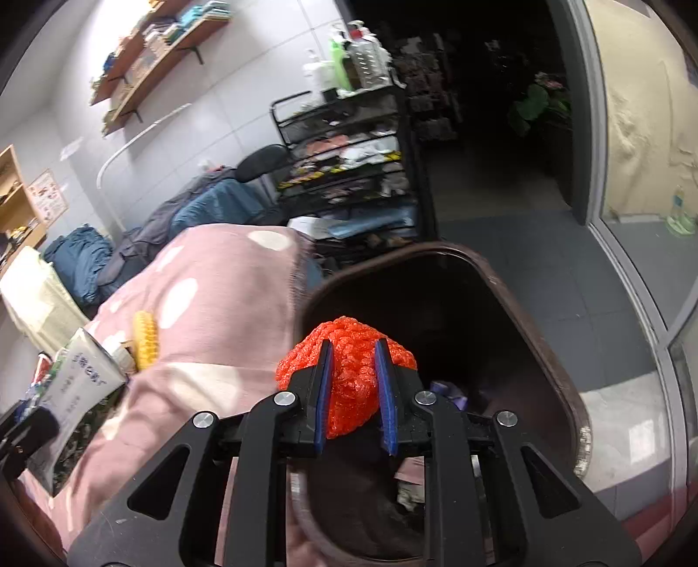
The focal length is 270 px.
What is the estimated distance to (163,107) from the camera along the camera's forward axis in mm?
1053

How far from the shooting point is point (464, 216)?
1.503 metres

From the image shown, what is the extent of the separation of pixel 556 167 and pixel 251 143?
6.483 ft

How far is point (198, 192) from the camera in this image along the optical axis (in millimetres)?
1008

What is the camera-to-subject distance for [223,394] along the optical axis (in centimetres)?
15.9

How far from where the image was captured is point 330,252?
0.696 metres

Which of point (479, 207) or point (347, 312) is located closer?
point (347, 312)

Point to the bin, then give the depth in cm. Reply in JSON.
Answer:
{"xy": [501, 349], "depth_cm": 23.4}

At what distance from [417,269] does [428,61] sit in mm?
3019

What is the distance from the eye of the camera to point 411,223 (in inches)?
27.03

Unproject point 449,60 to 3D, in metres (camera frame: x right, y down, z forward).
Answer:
(1.095, -2.554, 2.166)

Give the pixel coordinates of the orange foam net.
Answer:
(349, 371)

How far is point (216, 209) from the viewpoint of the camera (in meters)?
1.049

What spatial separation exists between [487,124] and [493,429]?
142.25 inches

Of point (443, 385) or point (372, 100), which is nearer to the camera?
point (443, 385)

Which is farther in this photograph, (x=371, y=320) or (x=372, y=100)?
(x=372, y=100)

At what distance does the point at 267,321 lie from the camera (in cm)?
27.5

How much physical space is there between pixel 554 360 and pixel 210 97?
1.625 m

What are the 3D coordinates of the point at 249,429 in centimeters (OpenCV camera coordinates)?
(-2.9, 4.1, 6.3)
